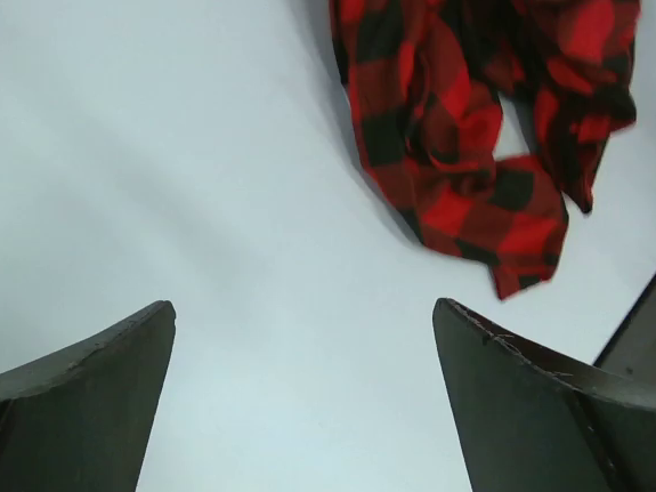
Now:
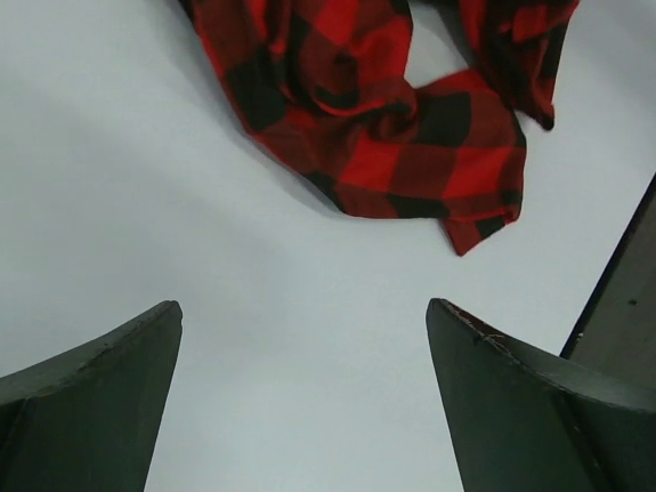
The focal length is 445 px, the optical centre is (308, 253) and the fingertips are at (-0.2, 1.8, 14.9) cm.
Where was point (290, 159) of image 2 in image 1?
[392, 196]
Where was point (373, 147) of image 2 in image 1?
[452, 200]
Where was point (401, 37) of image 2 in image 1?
[494, 121]
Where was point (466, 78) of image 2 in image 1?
[529, 161]
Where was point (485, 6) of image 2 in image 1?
[557, 109]
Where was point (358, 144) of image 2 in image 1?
[442, 195]
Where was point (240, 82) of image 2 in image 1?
[370, 130]
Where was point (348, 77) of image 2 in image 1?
[449, 142]
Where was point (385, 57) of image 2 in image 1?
[481, 133]
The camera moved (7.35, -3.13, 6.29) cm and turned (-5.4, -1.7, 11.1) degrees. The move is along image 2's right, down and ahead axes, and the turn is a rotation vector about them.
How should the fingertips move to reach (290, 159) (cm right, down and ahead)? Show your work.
Same point in image 1: (392, 196)
Lens distortion: small
Without the rotation = (392, 196) rotated by (5.4, 1.7, -11.1) degrees = (390, 136)
Parallax in x = 390 - 290 = 100 px
Pixels from centre = 390 - 308 = 82 px
Depth = (focal length * move right - pixels from centre * move ahead) / parallax = (445 * 7.35 - 82 * 6.29) / 100 = (3270.75 - 515.78) / 100 = 2754.97 / 100 = 27.5 cm
Right of the camera = (x - centre x) * depth / focal length = (290 - 308) * 27.5 / 445 = -1.1 cm
Down from the camera = (y - centre y) * depth / focal length = (159 - 253) * 27.5 / 445 = -5.8 cm
Offset = (right, down, depth) - fingertips = (-1.1, -5.8, 27.5) - (-0.2, 1.8, 14.9) = (-0.9, -7.6, 12.6) cm
If I closed now, would that point be between the fingertips? no
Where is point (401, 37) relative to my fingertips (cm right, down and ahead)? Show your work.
Same point in image 1: (494, 121)
Lens distortion: small
Without the rotation = (494, 121) rotated by (5.4, 1.7, -11.1) degrees = (482, 35)
Parallax in x = 482 - 401 = 81 px
Pixels from centre = 482 - 308 = 174 px
Depth = (focal length * move right - pixels from centre * move ahead) / parallax = (445 * 7.35 - 174 * 6.29) / 81 = (3270.75 - 1094.46) / 81 = 2176.29 / 81 = 26.9 cm
Right of the camera = (x - centre x) * depth / focal length = (401 - 308) * 26.9 / 445 = 5.6 cm
Down from the camera = (y - centre y) * depth / focal length = (37 - 253) * 26.9 / 445 = -13.1 cm
Offset = (right, down, depth) - fingertips = (5.6, -13.1, 26.9) - (-0.2, 1.8, 14.9) = (5.8, -14.9, 12.0) cm
If I closed now, would that point be between the fingertips? no
